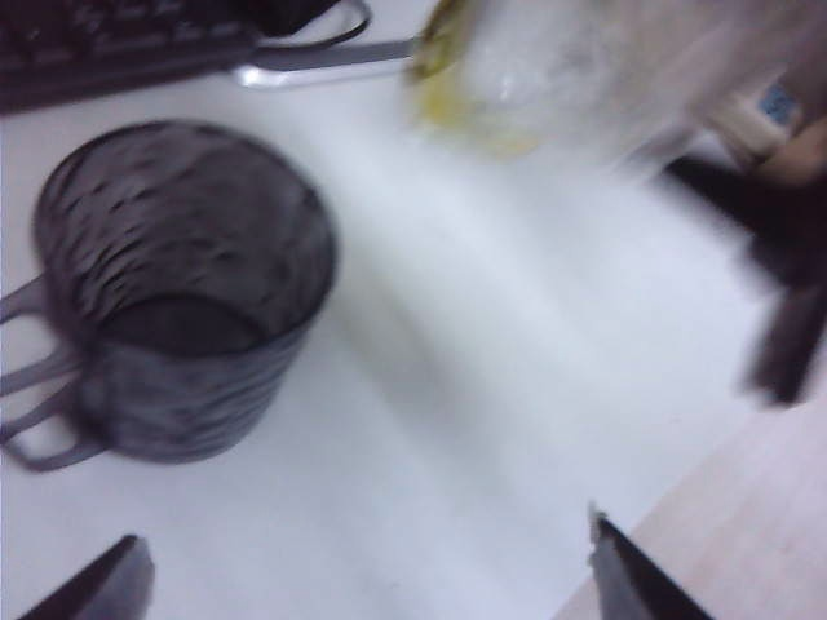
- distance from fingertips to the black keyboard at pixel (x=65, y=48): 0.27 m
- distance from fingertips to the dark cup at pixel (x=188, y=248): 0.17 m
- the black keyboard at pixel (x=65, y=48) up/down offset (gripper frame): 0.06 m up
